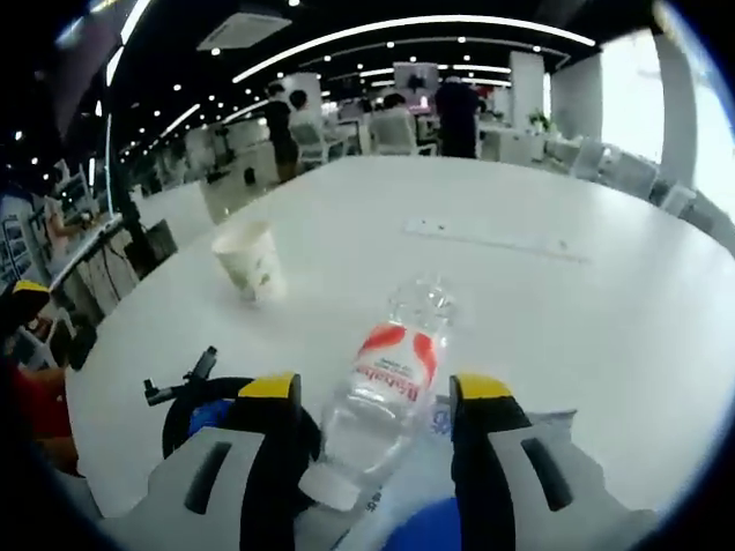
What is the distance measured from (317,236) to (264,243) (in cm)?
15.5

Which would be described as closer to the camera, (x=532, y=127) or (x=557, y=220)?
(x=557, y=220)

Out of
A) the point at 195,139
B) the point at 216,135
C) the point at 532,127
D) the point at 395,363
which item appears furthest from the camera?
the point at 216,135

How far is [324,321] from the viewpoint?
0.229m

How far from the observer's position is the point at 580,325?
0.171 metres

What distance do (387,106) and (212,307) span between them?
8.301 feet

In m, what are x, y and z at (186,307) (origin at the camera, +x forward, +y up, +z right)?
(0.267, -0.046, -0.247)

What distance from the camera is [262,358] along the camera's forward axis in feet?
0.652

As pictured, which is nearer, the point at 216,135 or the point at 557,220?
the point at 557,220

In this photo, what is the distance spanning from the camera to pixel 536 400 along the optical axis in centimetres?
13.2

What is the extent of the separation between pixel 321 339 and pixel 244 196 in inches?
161.63

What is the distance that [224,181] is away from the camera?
4.043 m

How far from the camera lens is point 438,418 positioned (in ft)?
0.438

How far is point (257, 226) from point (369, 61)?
19.577 ft

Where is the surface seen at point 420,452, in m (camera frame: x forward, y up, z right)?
(0.120, -0.109, 0.031)

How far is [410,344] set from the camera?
0.135m

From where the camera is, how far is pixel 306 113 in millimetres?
2181

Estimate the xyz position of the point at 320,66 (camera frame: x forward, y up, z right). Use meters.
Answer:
(3.795, 4.513, -1.055)

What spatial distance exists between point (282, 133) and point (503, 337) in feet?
11.347

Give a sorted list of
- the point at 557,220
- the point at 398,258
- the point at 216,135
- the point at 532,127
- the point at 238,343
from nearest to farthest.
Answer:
the point at 238,343 < the point at 398,258 < the point at 557,220 < the point at 532,127 < the point at 216,135

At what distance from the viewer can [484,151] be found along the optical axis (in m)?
2.528

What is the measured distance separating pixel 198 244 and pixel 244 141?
16.210ft

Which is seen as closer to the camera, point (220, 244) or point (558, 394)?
point (558, 394)
